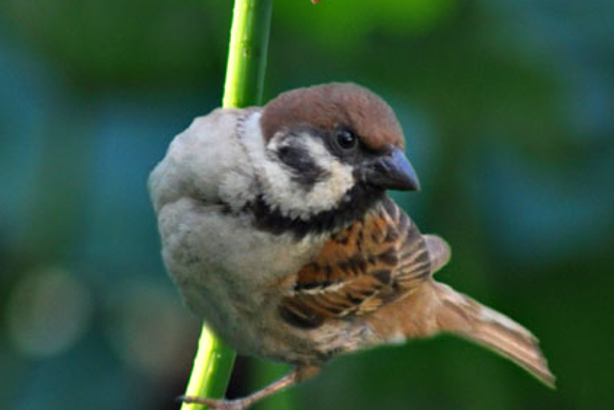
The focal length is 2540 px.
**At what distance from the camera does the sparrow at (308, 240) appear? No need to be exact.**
Roughly 54 cm from the viewpoint.

